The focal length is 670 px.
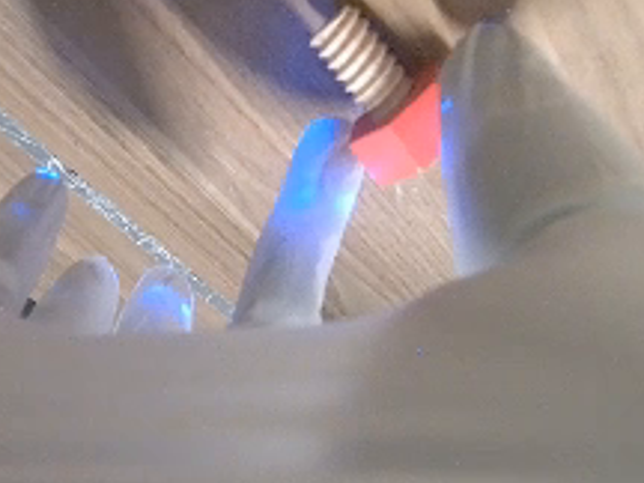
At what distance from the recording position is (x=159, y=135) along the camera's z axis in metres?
0.218

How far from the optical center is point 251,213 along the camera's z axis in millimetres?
242

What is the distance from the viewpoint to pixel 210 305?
0.346 metres

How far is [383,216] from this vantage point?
0.212 m

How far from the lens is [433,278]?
0.234 meters

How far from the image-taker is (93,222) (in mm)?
308

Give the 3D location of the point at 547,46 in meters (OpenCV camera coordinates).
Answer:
(0.040, -0.034, 0.142)

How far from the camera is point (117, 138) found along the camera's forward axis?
9.09 inches

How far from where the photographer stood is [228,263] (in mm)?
292

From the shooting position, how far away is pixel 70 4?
0.578 ft
